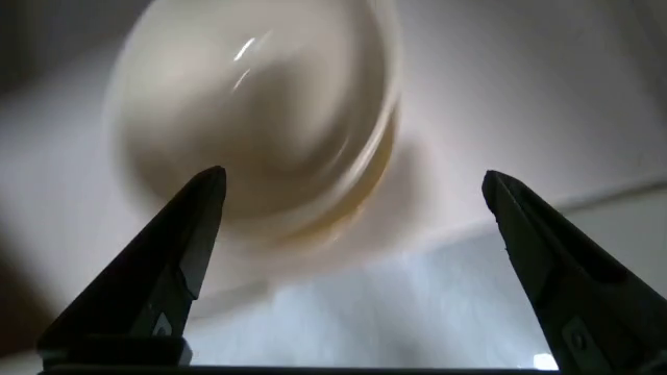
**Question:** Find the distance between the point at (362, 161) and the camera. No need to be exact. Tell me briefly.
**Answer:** About 20 centimetres from the camera.

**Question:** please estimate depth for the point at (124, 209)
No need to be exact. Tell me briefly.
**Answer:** Depth: 25 centimetres.

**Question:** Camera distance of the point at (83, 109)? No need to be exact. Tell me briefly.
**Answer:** Depth: 28 centimetres.

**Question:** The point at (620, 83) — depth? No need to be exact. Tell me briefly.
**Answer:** Around 17 centimetres.

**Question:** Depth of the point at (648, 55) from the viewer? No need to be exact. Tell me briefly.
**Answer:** Its depth is about 17 centimetres.

